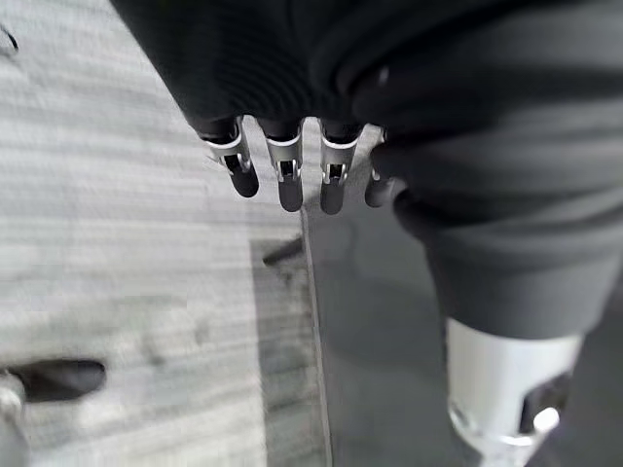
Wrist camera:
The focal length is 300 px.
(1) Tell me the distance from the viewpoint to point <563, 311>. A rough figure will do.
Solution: ~62 mm
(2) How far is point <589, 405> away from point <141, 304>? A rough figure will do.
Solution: ~572 mm
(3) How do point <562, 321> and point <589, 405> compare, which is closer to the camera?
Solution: point <562, 321>
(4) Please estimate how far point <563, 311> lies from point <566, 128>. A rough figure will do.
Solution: ~37 mm
